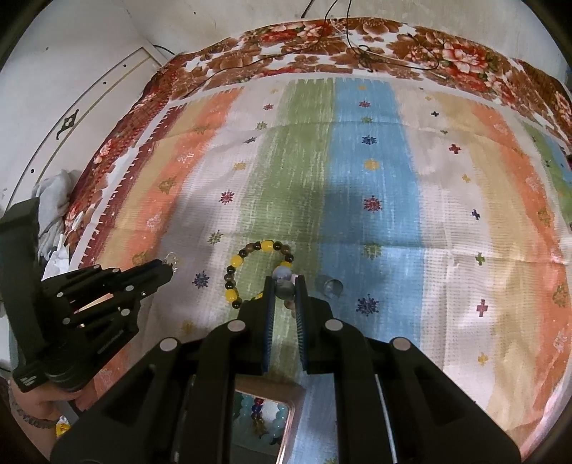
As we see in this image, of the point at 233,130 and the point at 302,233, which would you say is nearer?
the point at 302,233

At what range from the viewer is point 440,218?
0.704 ft

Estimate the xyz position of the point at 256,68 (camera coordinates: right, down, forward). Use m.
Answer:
(-0.086, -0.480, 0.513)

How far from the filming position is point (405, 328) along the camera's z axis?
175 mm

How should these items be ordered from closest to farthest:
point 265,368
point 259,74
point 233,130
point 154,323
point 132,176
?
1. point 265,368
2. point 154,323
3. point 233,130
4. point 132,176
5. point 259,74

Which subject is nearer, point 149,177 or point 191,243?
point 191,243

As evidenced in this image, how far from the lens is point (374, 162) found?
27.1cm

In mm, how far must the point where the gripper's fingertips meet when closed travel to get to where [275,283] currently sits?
15

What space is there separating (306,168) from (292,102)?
191 millimetres

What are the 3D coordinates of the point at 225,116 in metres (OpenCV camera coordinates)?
(-0.128, -0.242, 0.408)

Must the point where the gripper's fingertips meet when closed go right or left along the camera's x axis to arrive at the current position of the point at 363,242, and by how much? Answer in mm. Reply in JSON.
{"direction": "right", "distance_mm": 82}

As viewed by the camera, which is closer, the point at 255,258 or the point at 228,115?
the point at 255,258

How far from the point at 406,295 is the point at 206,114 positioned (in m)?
0.522

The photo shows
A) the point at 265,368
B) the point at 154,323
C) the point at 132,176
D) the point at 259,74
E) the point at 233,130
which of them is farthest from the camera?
the point at 259,74

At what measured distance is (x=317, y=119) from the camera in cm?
34.0

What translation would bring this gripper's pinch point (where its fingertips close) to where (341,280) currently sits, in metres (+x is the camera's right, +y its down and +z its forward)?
(0.055, 0.014, 0.086)

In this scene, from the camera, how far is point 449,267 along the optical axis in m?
0.189

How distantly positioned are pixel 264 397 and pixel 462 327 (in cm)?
20.3

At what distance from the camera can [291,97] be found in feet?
1.288

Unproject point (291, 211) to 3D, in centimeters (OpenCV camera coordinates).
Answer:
(0.6, -2.4, 26.5)

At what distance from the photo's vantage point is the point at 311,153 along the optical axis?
0.303m

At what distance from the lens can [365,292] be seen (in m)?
0.204

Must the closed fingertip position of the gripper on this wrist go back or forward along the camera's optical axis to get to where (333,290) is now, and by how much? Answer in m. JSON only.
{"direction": "forward", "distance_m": 0.083}

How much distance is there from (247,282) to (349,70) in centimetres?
52.7

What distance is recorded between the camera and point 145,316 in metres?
0.234

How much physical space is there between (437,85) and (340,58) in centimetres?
27.9

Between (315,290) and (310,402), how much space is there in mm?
117
